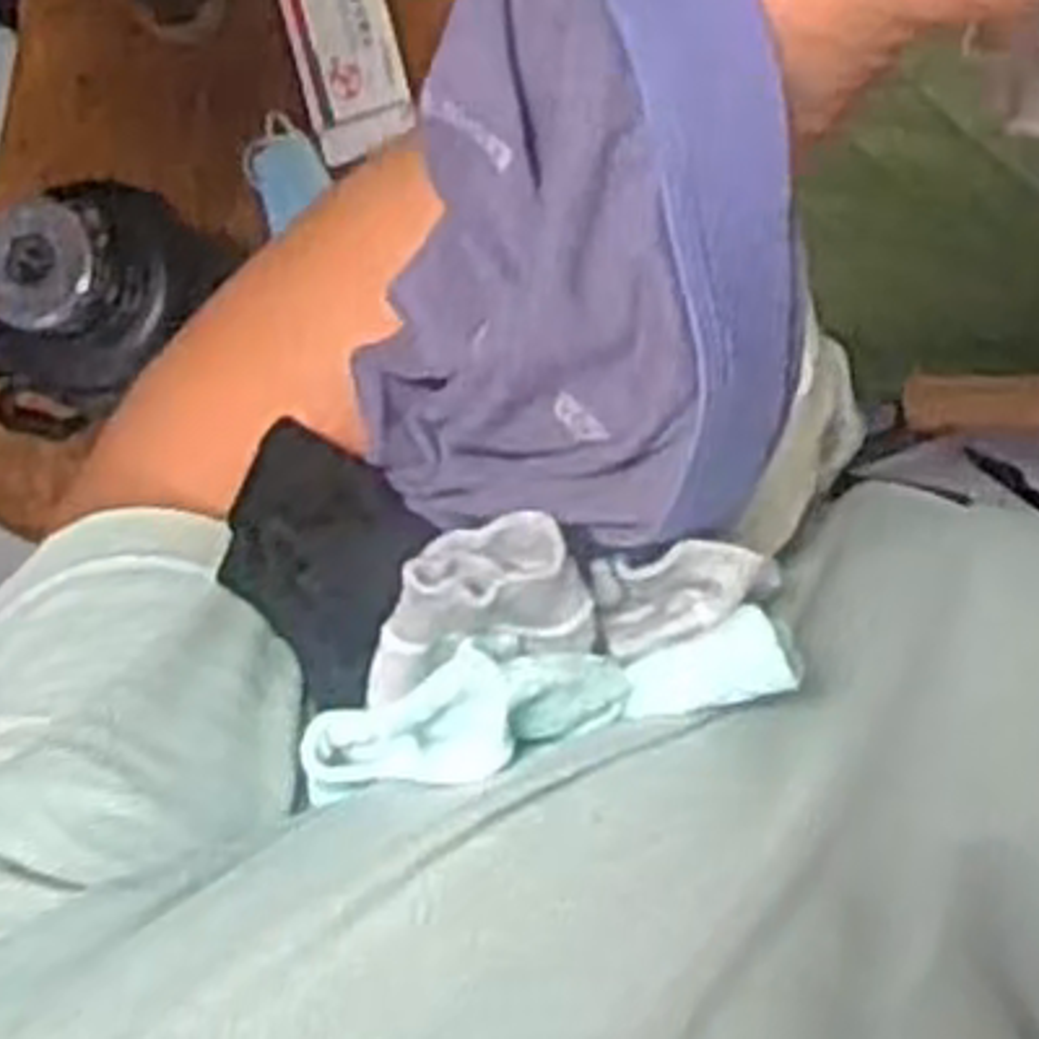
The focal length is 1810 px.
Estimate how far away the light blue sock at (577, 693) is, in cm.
37.0
